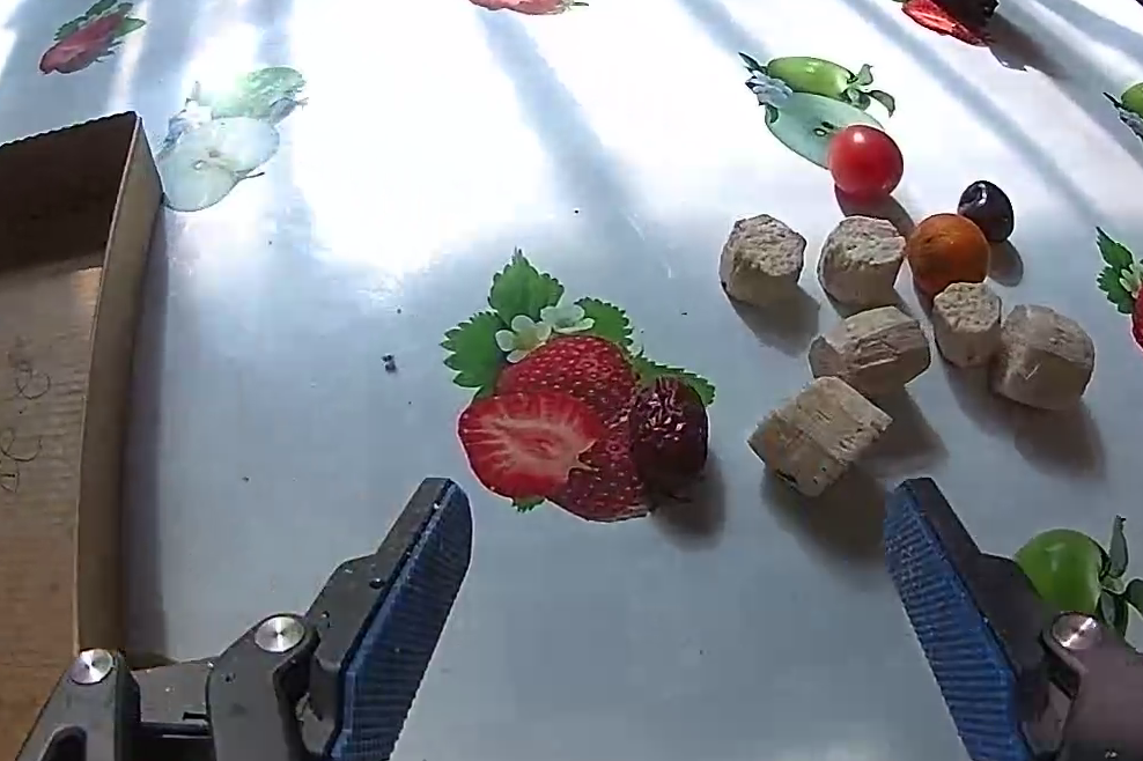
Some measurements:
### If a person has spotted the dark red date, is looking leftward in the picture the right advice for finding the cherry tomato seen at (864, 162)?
No.

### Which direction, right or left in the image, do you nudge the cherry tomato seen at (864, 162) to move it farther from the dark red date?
Right.

